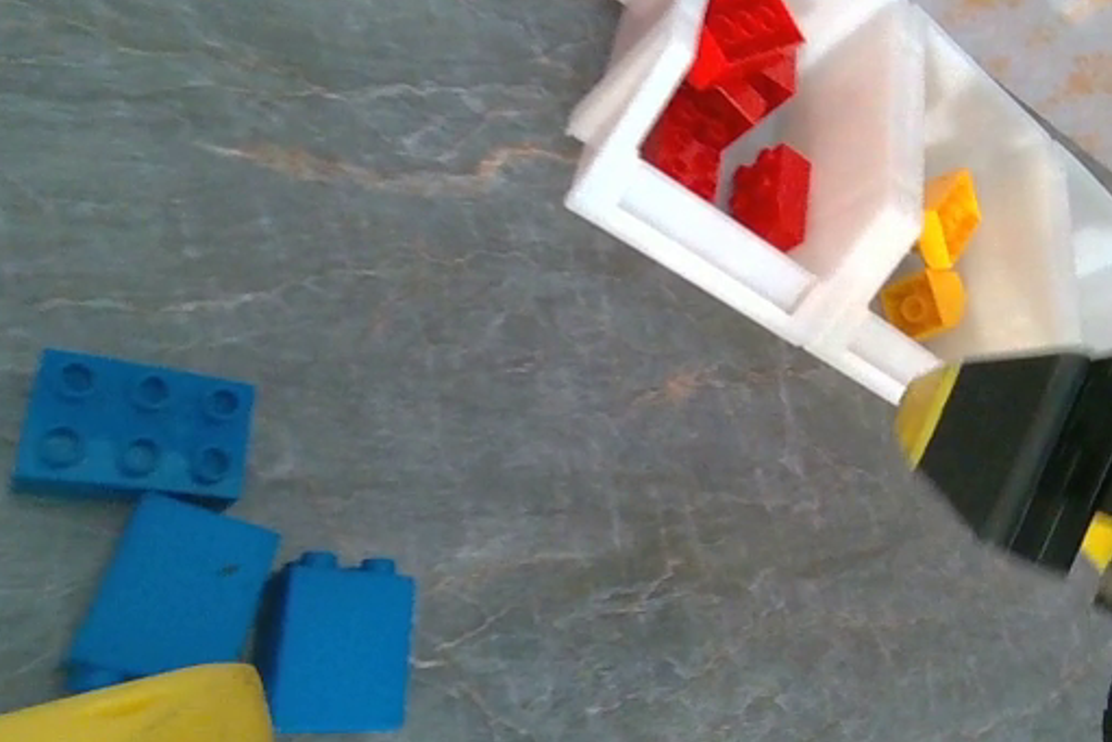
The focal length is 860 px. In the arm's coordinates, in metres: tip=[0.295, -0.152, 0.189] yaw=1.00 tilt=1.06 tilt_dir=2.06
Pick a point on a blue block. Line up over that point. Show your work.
Blue block: pixel (112, 427)
Where the gripper would land: (242, 739)
Error right in the picture ~ -0.047 m
Error up in the picture ~ 0.069 m
Picture right, in the arm's axes = (cos(yaw), sin(yaw)) = (cos(1.00), sin(1.00)) = (0.540, 0.841)
Picture up, in the arm's axes = (-sin(yaw), cos(yaw)) = (-0.841, 0.540)
Move = error right * picture right + error up * picture up = -0.047 * (0.540, 0.841) + 0.069 * (-0.841, 0.540) = (-0.083, -0.002) m
Goal = tip + move = (0.295, -0.152) + (-0.083, -0.002) = (0.212, -0.154) m
Length of the move = sqrt((-0.083)**2 + (-0.002)**2) = 0.083 m
Lined up to begin with (within 0.02 m)? 0.083 >= 0.02, so no
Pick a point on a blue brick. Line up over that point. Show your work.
Blue brick: pixel (336, 623)
Where the gripper would land: (242, 739)
Error right in the picture ~ 0.009 m
Error up in the picture ~ 0.026 m
Picture right, in the arm's axes = (cos(yaw), sin(yaw)) = (cos(1.00), sin(1.00)) = (0.540, 0.841)
Picture up, in the arm's axes = (-sin(yaw), cos(yaw)) = (-0.841, 0.540)
Move = error right * picture right + error up * picture up = 0.009 * (0.540, 0.841) + 0.026 * (-0.841, 0.540) = (-0.017, 0.022) m
Goal = tip + move = (0.295, -0.152) + (-0.017, 0.022) = (0.278, -0.130) m
Length of the move = sqrt((-0.017)**2 + 0.022**2) = 0.028 m
Lined up to begin with (within 0.02 m)? 0.028 >= 0.02, so no
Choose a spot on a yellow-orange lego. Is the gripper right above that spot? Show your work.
Yellow-orange lego: pixel (925, 303)
Where the gripper would land: (242, 739)
Error right in the picture ~ 0.281 m
Error up in the picture ~ 0.209 m
Picture right, in the arm's axes = (cos(yaw), sin(yaw)) = (cos(1.00), sin(1.00)) = (0.540, 0.841)
Picture up, in the arm's axes = (-sin(yaw), cos(yaw)) = (-0.841, 0.540)
Move = error right * picture right + error up * picture up = 0.281 * (0.540, 0.841) + 0.209 * (-0.841, 0.540) = (-0.024, 0.349) m
Goal = tip + move = (0.295, -0.152) + (-0.024, 0.349) = (0.271, 0.197) m
Length of the move = sqrt((-0.024)**2 + 0.349**2) = 0.350 m
Lined up (within 0.02 m)? 0.350 >= 0.02, so no
